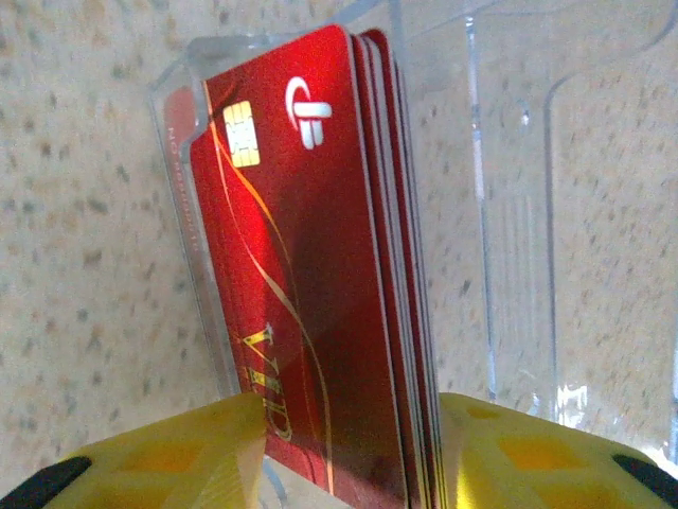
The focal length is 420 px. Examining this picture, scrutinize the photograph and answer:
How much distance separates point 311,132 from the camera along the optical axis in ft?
0.21

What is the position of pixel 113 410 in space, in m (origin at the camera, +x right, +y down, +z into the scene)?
(-0.055, 0.037, 0.099)

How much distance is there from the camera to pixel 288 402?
89mm

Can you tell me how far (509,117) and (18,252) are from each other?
0.463 ft

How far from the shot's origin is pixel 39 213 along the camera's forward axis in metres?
0.09

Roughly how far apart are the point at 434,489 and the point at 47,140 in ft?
0.34

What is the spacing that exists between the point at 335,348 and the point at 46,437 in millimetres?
74

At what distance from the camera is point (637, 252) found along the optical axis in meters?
0.18

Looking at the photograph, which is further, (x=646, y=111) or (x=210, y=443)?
(x=646, y=111)

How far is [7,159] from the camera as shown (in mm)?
83

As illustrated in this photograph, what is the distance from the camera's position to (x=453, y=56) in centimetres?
12.4

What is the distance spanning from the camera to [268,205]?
77 mm

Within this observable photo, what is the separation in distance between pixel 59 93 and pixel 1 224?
29 millimetres

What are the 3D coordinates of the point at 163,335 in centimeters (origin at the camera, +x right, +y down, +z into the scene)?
(-4.3, 1.9, 10.1)

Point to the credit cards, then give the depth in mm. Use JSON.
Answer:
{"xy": [307, 286], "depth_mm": 75}

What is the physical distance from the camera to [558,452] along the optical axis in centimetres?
6.6

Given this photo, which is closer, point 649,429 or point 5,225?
point 5,225

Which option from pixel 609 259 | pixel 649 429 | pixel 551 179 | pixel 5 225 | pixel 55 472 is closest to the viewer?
pixel 55 472
